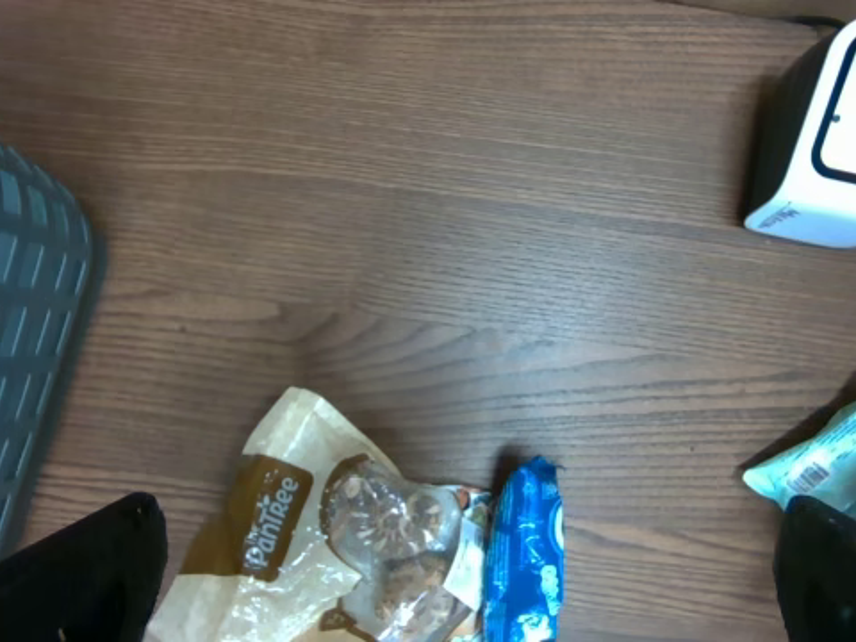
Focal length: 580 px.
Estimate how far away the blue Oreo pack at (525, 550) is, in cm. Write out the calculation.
Physical size ≈ 4.6 cm
Edge pixels: (487, 550), (562, 550)
Size in pixels = 562 − 487 = 75 px
Distance from the camera = focal length × physical size ÷ size in pixels = 580 × 4.6 ÷ 75 = 35.6 cm
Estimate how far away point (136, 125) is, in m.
0.40
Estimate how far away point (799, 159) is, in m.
0.35
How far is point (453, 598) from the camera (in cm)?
35.2
